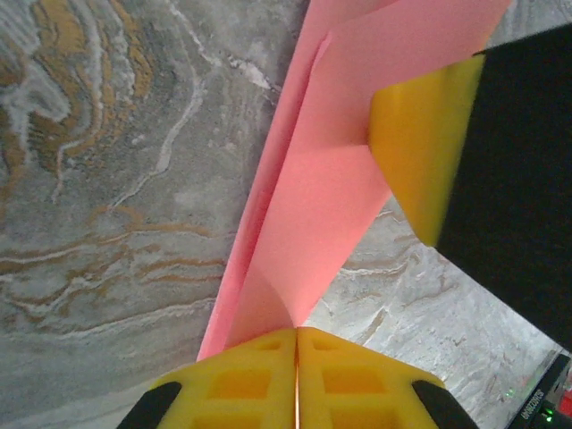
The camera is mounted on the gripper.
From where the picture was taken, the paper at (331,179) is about 9.5 centimeters away.
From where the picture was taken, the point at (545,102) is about 4.9 centimeters away.
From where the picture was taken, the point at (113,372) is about 7.2 centimeters away.
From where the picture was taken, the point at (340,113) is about 9.2 centimeters away.
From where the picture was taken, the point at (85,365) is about 6.9 centimeters away.
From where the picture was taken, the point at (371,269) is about 12.3 centimeters away.
